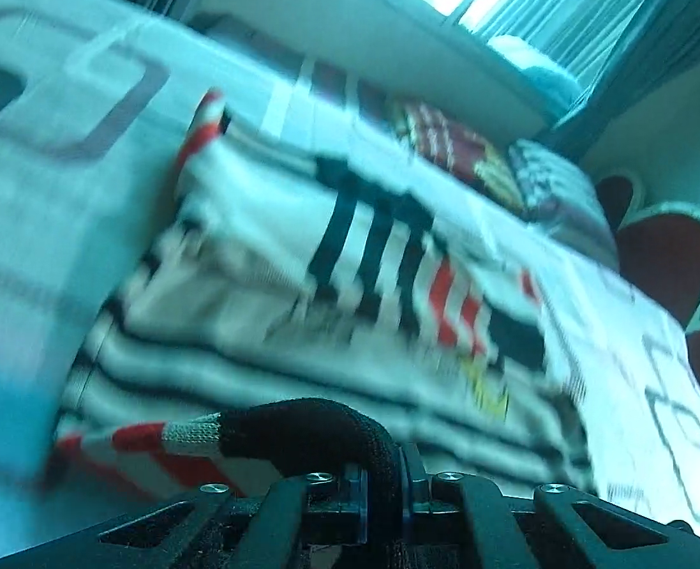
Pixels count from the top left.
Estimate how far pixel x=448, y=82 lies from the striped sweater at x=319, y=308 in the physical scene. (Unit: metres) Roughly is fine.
Approximately 1.97 metres

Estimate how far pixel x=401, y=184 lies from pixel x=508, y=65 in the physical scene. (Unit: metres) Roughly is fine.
Approximately 1.79 metres

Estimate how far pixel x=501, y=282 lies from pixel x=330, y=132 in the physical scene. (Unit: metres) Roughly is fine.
Approximately 0.28 metres

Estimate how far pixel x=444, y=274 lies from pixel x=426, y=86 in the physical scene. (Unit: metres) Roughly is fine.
Approximately 1.82 metres

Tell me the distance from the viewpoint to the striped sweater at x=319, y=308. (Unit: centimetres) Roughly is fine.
Approximately 33 centimetres

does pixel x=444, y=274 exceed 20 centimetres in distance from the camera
Yes

